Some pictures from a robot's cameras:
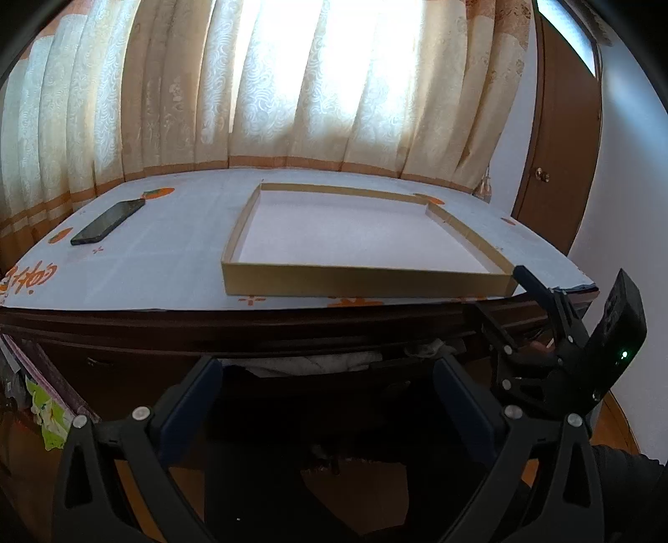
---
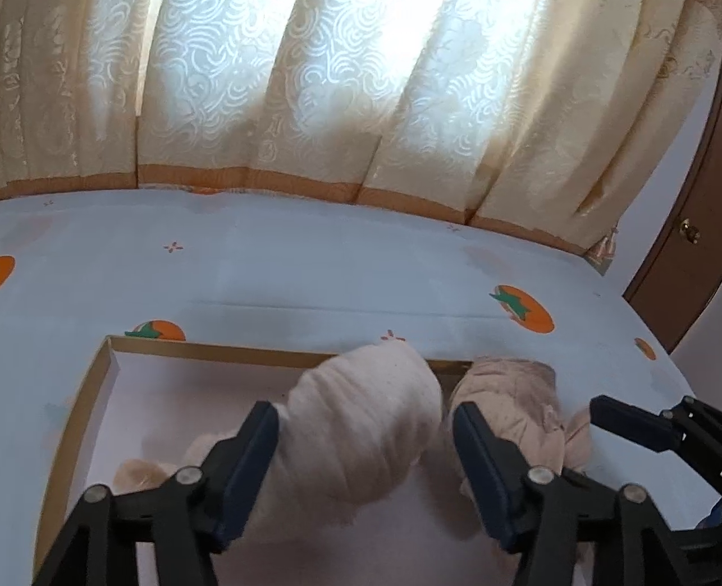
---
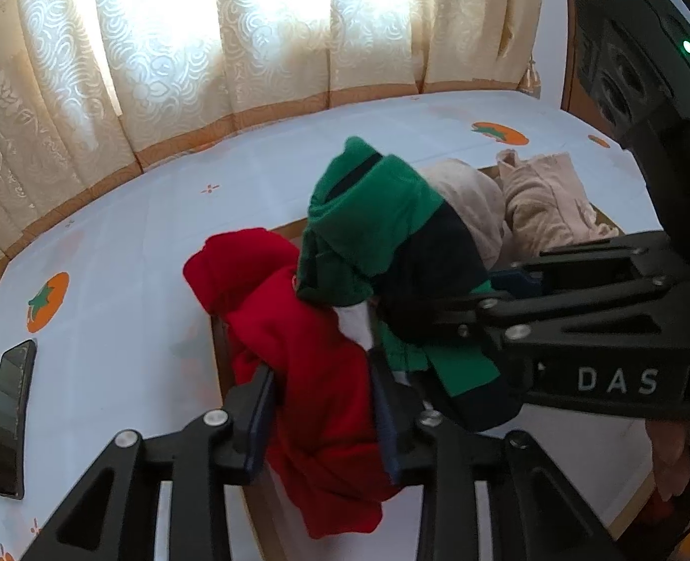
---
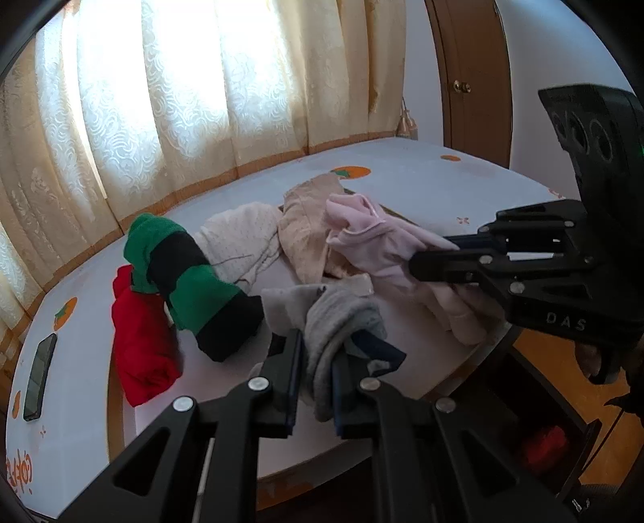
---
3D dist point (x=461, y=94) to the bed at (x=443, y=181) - 82.2 cm
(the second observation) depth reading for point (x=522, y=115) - 45.1 cm
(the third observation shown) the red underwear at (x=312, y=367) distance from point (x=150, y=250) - 24.0 cm
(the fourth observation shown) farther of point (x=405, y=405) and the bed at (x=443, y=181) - The bed at (x=443, y=181)
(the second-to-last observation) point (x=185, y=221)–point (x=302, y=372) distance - 24.9 cm
